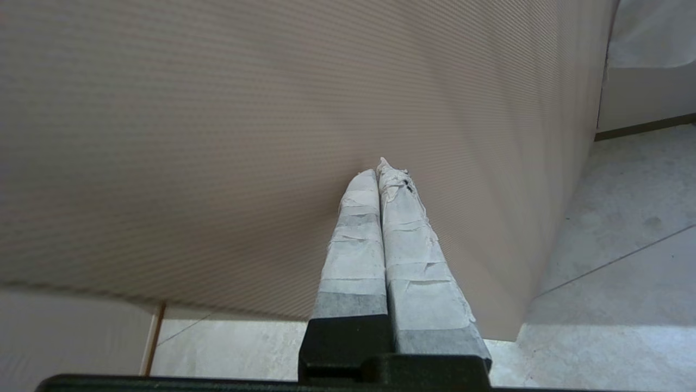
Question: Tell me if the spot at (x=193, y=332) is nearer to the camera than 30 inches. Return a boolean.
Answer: False

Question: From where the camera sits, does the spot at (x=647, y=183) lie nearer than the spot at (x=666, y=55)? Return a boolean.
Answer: False

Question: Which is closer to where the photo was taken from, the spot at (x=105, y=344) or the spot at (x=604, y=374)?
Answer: The spot at (x=604, y=374)

